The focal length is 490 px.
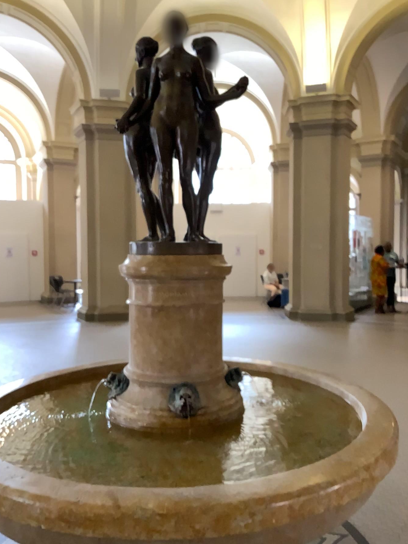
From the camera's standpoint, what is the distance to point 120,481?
1.86m

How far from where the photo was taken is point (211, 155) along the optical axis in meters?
2.34

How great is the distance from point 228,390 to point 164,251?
28.2 inches

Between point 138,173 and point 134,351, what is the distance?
32.9 inches

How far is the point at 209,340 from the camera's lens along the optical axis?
7.24 ft

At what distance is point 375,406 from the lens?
2.18 metres

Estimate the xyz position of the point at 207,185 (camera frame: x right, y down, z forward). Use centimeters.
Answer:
(2, -42, 234)

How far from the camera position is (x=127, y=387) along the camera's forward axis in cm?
223

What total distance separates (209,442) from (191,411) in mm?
205

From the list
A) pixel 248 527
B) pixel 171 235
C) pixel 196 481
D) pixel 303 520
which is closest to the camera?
pixel 248 527

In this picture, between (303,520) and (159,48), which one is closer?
(303,520)

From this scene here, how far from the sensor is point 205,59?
2.36 m

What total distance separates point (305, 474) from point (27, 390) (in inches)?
64.4

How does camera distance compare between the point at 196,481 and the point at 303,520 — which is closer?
the point at 303,520

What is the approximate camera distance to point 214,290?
2.19 m

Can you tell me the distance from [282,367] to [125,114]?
174cm

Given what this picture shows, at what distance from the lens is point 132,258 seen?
7.05ft

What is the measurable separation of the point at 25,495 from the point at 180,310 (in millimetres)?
936

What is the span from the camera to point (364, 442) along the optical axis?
1.82 meters

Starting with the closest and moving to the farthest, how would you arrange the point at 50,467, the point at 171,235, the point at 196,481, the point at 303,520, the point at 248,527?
the point at 248,527 → the point at 303,520 → the point at 50,467 → the point at 196,481 → the point at 171,235

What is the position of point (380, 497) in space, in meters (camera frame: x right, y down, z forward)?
(1.07, 1.37, 2.97)

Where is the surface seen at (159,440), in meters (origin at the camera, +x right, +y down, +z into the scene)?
(-0.20, 0.74, 2.15)

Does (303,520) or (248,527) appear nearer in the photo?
(248,527)
